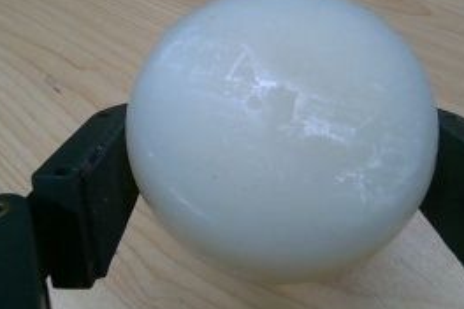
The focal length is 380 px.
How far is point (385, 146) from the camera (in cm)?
7.0
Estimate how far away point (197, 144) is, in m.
0.07
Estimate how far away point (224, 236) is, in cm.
6.7
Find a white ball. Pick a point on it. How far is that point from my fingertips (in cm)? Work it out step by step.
Where the fingertips would meet: at (270, 136), depth ≈ 11.2 cm
White ball: at (283, 113), depth ≈ 7.0 cm
Forward = object depth - fingertip depth = 7.0 - 11.2 = -4.2 cm
Right of the fingertips ≈ -0.1 cm
Down from the fingertips ≈ -0.7 cm
Distance = sqrt(forward^2 + right^2 + down^2) = sqrt((-4.2)^2 + (-0.1)^2 + (-0.7)^2) = 4.3 cm
